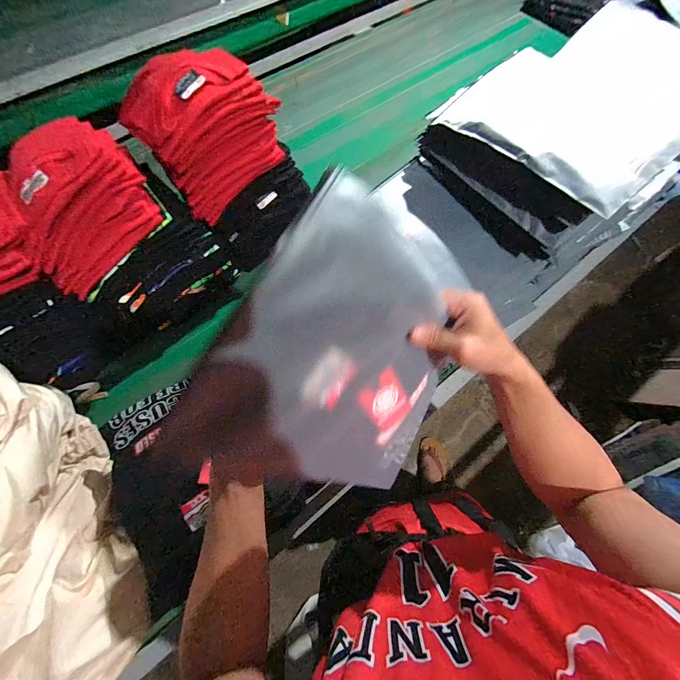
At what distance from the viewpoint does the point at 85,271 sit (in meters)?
0.517

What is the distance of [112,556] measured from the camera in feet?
1.553

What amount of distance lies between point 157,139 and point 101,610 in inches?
28.92

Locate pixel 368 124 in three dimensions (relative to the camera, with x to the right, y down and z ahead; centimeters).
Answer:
(9.5, -72.9, 100.9)

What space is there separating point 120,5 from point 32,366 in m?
1.627

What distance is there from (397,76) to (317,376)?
1290 mm

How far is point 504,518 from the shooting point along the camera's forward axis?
126.0 cm

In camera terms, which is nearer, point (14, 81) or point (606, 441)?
point (14, 81)

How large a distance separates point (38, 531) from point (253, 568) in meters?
0.384

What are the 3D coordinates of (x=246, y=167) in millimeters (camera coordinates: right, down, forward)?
(-187, -346, 597)

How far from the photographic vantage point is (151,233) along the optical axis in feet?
1.740

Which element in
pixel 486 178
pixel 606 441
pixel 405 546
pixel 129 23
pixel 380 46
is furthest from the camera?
pixel 606 441

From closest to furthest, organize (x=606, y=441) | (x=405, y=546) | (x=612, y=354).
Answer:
1. (x=405, y=546)
2. (x=606, y=441)
3. (x=612, y=354)

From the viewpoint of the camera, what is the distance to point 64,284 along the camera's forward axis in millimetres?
509

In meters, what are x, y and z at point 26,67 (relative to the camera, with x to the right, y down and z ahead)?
(-1.252, -1.091, 1.192)

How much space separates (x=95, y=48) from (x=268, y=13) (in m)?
0.826

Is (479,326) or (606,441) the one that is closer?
(479,326)

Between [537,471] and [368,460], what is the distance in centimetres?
20.6

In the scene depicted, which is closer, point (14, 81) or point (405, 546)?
point (405, 546)

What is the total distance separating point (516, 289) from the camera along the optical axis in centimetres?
60.3

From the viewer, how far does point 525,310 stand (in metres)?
0.629

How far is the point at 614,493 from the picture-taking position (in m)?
0.324

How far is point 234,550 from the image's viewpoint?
322 mm
